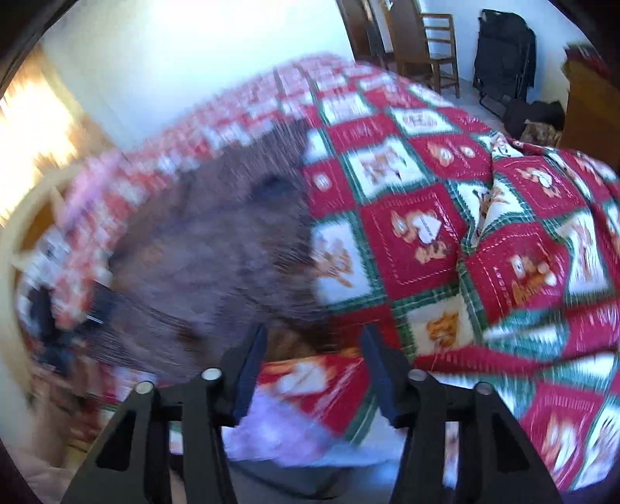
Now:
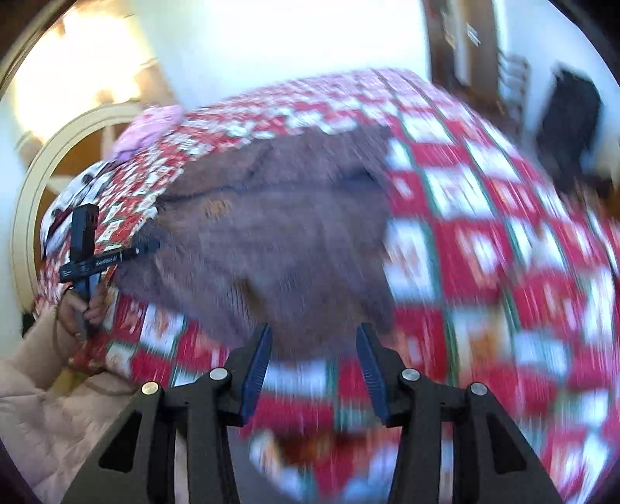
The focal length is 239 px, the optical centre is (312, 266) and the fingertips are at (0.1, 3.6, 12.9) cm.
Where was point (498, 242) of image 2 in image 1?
[440, 208]
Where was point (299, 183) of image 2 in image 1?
[220, 208]
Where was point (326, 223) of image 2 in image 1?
[247, 245]
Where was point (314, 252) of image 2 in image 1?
[240, 279]
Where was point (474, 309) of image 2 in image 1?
[427, 294]
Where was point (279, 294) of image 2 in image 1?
[217, 332]
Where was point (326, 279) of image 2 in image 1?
[254, 306]
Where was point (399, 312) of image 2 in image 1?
[336, 322]
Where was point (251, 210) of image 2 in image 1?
[182, 249]
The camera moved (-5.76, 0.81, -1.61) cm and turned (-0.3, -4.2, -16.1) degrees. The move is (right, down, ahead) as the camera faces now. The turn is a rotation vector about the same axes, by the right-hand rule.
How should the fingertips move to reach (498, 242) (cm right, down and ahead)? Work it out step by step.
In image 1: (440, 208)
Lens distortion: too large to triangulate
Depth by eye ≈ 19.2 cm
Right of the camera ≈ 19.4 cm
Down from the camera ≈ -2.5 cm
Offset = (right, down, depth) − fingertips = (19.4, -2.5, 19.2) − (0.1, 3.6, 12.9) = (19.3, -6.1, 6.3) cm
Between the fingers? no
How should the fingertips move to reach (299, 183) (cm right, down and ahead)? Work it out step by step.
In image 1: (220, 208)
Lens distortion: too large to triangulate
Depth by eye ≈ 31.5 cm
Right of the camera ≈ -1.8 cm
Down from the camera ≈ -11.5 cm
Offset = (right, down, depth) − fingertips = (-1.8, -11.5, 31.5) − (0.1, 3.6, 12.9) = (-1.9, -15.1, 18.6) cm
Between the fingers? no
